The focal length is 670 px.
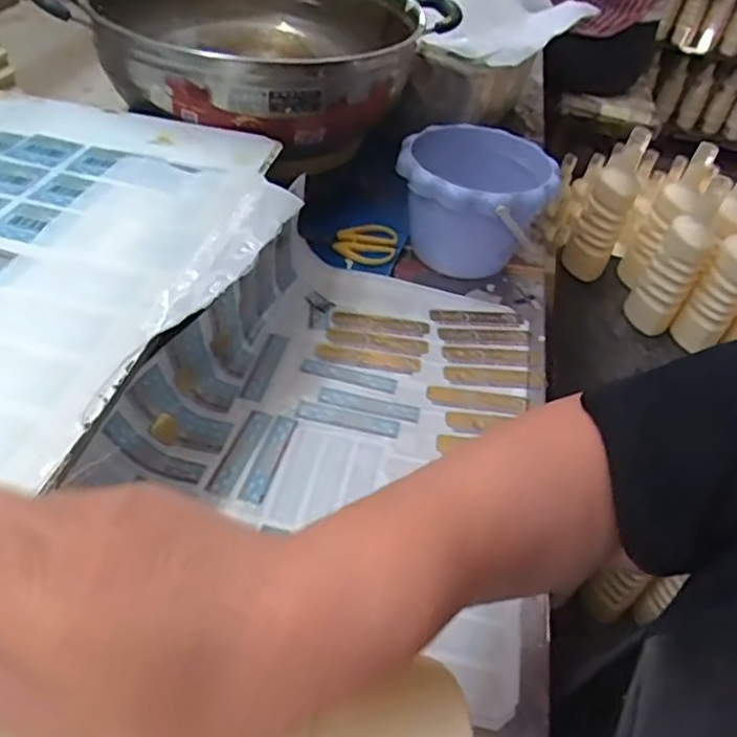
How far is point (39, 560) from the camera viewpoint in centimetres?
16.9

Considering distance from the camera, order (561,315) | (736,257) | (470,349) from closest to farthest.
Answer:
(470,349)
(736,257)
(561,315)

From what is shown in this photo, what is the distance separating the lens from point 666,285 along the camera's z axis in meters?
1.03

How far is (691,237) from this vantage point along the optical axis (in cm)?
101.5

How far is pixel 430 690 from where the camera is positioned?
0.27 meters

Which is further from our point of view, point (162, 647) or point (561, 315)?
point (561, 315)

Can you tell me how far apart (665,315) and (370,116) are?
0.63 metres

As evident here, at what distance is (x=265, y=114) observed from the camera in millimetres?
581

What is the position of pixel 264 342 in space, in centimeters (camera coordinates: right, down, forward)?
(-9.2, -2.3, 59.0)

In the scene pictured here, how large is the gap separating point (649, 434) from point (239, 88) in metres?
0.43

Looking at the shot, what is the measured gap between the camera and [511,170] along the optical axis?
2.344 ft

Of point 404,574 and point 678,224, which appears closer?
point 404,574

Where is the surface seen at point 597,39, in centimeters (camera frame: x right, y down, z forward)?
(69.7, -100.4, 204.2)

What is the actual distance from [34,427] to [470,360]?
1.237 ft

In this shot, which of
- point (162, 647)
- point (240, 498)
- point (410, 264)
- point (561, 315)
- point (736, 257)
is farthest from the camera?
point (561, 315)

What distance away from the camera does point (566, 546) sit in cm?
31.9

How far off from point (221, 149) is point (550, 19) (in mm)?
552

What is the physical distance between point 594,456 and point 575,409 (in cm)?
3.0

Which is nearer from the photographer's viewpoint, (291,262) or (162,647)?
(162,647)

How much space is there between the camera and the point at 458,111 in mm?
872

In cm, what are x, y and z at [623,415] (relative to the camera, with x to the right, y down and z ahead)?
(13.2, 2.4, 34.7)

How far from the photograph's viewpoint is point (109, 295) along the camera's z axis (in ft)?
1.38

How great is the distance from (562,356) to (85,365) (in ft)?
2.79
